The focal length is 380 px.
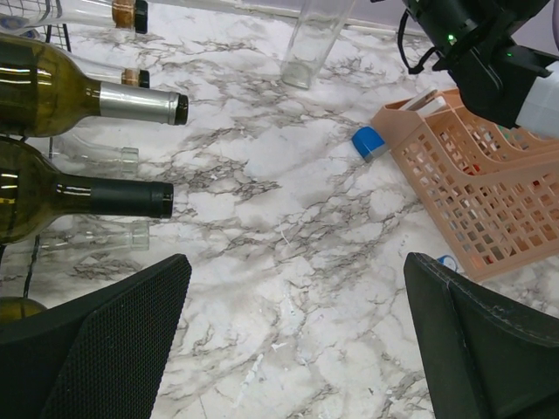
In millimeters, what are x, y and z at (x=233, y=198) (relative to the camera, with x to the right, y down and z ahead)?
(-58, -14, 493)

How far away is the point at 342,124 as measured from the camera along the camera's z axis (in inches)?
24.34

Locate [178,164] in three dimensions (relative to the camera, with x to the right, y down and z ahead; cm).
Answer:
(-12.5, -5.6, 48.8)

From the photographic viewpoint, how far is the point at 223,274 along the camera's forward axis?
1.466 ft

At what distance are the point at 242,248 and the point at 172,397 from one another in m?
0.175

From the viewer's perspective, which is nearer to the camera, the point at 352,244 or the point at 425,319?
the point at 425,319

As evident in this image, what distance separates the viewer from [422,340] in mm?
125

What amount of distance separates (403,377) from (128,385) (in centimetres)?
44.3

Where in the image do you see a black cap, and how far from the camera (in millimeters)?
[166,200], 298 millimeters

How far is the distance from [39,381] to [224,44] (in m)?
0.608

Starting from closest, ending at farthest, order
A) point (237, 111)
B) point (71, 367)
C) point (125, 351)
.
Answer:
1. point (71, 367)
2. point (125, 351)
3. point (237, 111)

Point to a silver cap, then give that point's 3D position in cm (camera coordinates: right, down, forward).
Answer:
(134, 102), at (-11.9, -8.9, 32.5)

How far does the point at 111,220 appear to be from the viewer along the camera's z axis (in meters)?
0.431

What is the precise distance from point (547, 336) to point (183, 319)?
39.1cm

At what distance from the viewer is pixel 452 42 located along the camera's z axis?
0.353 meters

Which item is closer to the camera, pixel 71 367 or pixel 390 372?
pixel 71 367

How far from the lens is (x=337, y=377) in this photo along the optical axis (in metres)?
0.438

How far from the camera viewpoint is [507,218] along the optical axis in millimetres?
494

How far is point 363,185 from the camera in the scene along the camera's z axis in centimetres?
57.7
